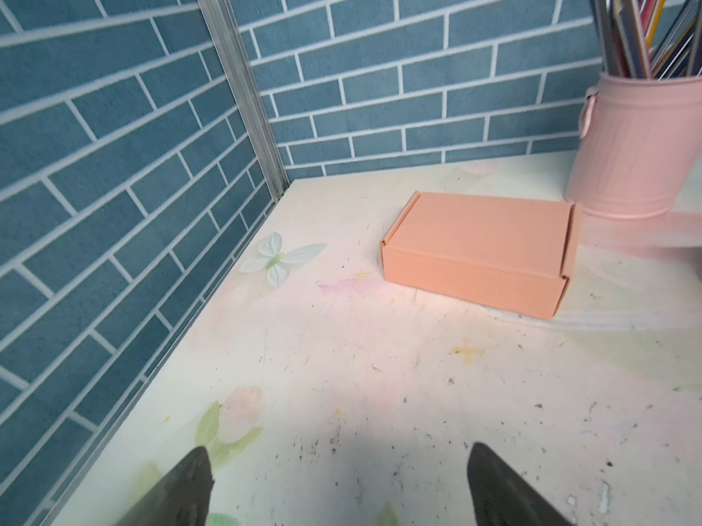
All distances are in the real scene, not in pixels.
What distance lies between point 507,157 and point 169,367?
518 mm

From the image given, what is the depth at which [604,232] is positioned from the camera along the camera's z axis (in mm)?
313

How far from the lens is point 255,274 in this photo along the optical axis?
37.8 centimetres

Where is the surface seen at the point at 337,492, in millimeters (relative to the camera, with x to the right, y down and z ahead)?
(-9, 141, 183)

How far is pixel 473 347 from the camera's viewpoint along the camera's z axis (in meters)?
0.24

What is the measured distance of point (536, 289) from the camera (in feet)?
0.79

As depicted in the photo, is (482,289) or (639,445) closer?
(639,445)

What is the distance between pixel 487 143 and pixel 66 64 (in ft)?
1.76

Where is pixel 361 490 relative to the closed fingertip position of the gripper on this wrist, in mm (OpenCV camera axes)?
(12, 80, 92)

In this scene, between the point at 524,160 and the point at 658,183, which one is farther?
the point at 524,160

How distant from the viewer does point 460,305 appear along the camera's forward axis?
0.909ft

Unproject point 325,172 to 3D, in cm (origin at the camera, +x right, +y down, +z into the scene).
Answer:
(-5.3, -16.4, 60.4)

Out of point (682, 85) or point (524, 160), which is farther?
point (524, 160)

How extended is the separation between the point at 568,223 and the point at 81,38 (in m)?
0.49

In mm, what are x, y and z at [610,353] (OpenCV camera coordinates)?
(189, 63, 220)

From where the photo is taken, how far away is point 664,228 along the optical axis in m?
0.30

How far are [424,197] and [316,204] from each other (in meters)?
0.19

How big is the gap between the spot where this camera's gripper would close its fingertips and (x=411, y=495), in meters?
0.12

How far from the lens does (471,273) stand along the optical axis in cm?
26.3

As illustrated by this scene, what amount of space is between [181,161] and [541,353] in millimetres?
460

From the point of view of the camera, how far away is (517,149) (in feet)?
1.63

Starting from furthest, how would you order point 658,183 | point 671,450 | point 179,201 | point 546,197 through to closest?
point 179,201 > point 546,197 > point 658,183 > point 671,450

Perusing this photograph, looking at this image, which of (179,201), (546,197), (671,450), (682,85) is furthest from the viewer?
(179,201)

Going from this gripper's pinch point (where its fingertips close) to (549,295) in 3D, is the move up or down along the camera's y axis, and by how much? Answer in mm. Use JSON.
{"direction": "up", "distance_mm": 34}

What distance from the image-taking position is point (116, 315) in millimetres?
312

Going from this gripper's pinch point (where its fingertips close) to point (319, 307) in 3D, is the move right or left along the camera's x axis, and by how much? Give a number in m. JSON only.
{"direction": "left", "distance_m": 0.030}

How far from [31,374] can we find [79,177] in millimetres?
177
